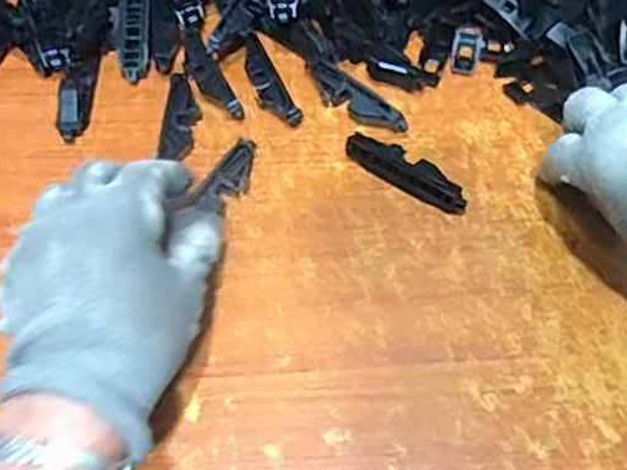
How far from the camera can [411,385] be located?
0.356m

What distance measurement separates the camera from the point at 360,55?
0.467 meters

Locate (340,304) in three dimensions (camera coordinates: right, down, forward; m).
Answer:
(0.015, 0.038, 0.383)

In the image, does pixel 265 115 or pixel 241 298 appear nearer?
pixel 241 298

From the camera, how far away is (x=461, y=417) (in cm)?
34.6

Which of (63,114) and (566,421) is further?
(63,114)

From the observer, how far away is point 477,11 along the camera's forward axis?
18.68 inches

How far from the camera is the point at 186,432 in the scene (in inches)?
13.78

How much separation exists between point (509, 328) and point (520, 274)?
0.034m

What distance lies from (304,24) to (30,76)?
18.6 centimetres

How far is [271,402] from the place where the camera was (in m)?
0.355

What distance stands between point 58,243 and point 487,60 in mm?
307

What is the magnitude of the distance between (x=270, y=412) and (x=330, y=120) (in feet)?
0.638

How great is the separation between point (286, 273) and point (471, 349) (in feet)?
0.363

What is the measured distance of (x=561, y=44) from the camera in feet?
1.467

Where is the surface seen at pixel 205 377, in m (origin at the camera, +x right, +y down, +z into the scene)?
(-0.055, 0.074, 0.364)

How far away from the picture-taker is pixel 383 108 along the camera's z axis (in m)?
0.436

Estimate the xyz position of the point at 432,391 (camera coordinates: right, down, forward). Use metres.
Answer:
(0.061, 0.080, 0.354)

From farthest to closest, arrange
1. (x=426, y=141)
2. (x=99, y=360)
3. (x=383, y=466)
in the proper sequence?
(x=426, y=141) → (x=383, y=466) → (x=99, y=360)

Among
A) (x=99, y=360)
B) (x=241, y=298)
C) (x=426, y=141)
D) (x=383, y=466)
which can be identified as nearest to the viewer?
(x=99, y=360)

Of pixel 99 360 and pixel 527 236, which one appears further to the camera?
pixel 527 236

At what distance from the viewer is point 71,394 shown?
0.285 metres

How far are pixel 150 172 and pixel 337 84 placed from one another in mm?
154
